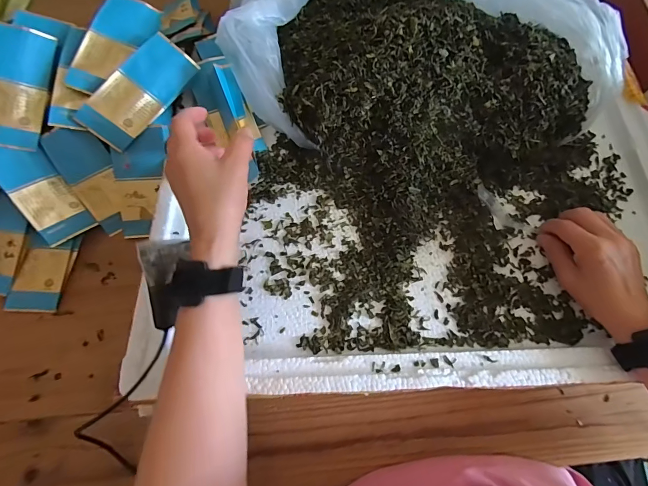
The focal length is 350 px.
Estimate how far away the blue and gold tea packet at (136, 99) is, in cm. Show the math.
Opposite edges: (95, 135), (181, 49)
Physical size ≈ 13.4 cm
Size in pixels = √((181 − 95)² + (135 − 49)²) = 122 px
Depth = focal length × physical size / size in pixels = 350 × 13.4 / 122 = 38.4 cm
